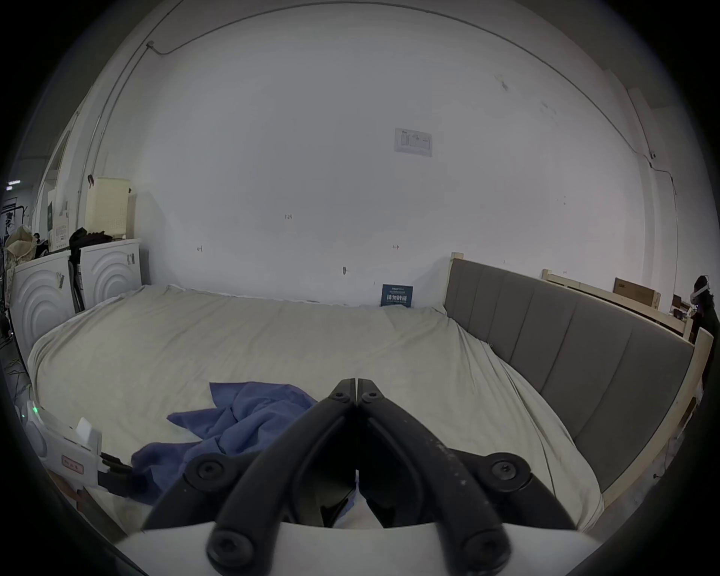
How far does point (246, 258) sit from point (228, 131)? Give it in centimeters. No need to be exact. Use a full sentence.
Answer: A string stretched from point (228, 131) to point (246, 258) would measure 88 cm.
camera to point (257, 373) longer than camera to point (246, 258)?
Answer: no
Work out how far point (228, 131) is from the camera's viewpoint. Give it in centimeters. No need to be exact. Use a full sentence.
Answer: In this image, the depth of point (228, 131) is roughly 96 cm.
Not the pixel distance, the real one: how far is point (408, 190) from point (229, 252)? Give it in centimeters. No need to be exact. Use a full sentence.
Answer: The Euclidean distance from point (408, 190) to point (229, 252) measures 112 cm.
Say how far point (257, 373) is from point (390, 312). Give it in centimeters. No need to be exact. Use a full sentence.
Answer: Point (390, 312) lies at a distance from point (257, 373) of about 72 cm.
Which one's nearer, point (229, 252) or point (250, 353)? Use a full sentence.
Answer: The nearer to the camera, of point (229, 252) and point (250, 353), is point (250, 353).
